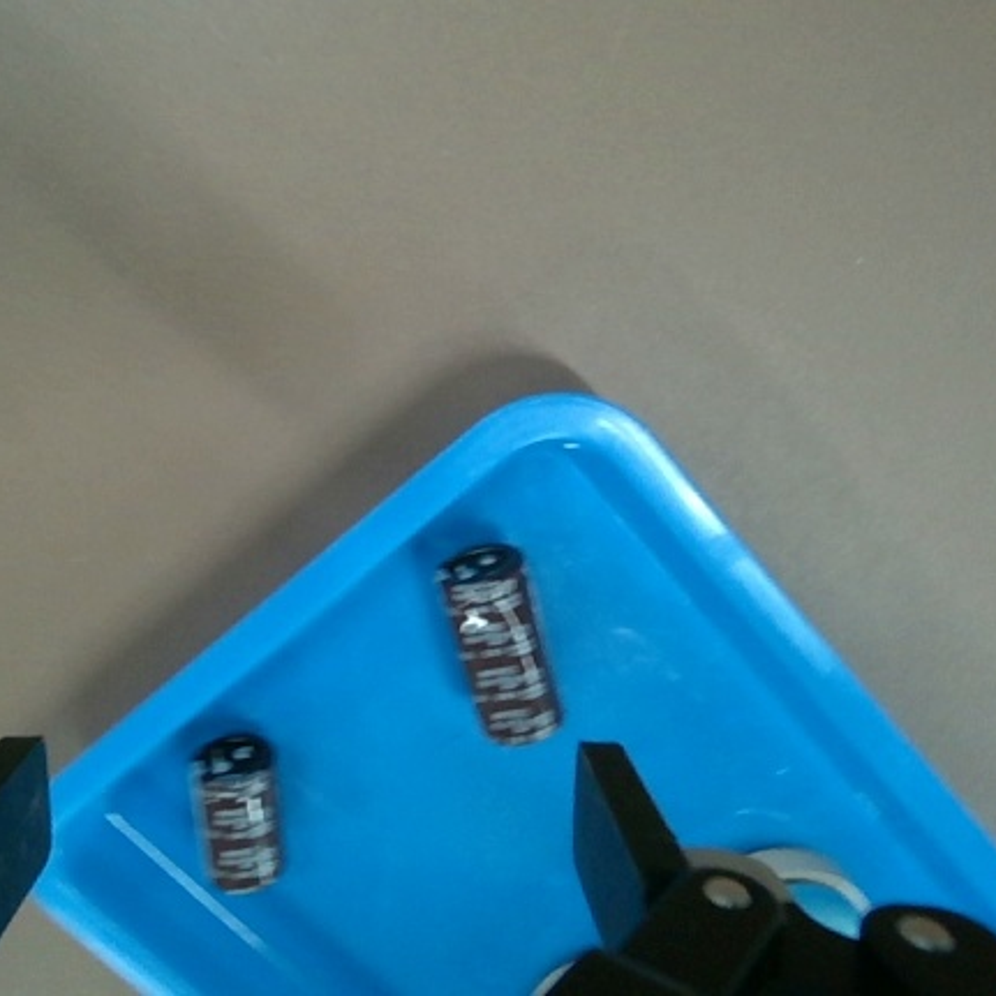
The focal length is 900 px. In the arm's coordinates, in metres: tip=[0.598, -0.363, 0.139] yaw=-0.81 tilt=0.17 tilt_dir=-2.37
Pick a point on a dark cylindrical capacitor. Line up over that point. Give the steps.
Dark cylindrical capacitor: at (486, 585)
Spot straight below the gripper: (332, 564)
Offset right in the picture ≈ 0.047 m
Offset up in the picture ≈ -0.007 m
Picture right, in the arm's axes = (cos(yaw), sin(yaw)) = (cos(-0.81), sin(-0.81)) = (0.689, -0.724)
Picture up, in the arm's axes = (-sin(yaw), cos(yaw)) = (0.724, 0.689)
Move = offset right * picture right + offset up * picture up = 0.047 * (0.689, -0.724) + (-0.007) * (0.724, 0.689) = (0.027, -0.039) m
Goal = tip + move = (0.598, -0.363) + (0.027, -0.039) = (0.625, -0.402) m
Distance to move = sqrt(0.027^2 + (-0.039)^2) = 0.047 m
Already lined up (within 0.02 m)? 0.047 >= 0.02, so no
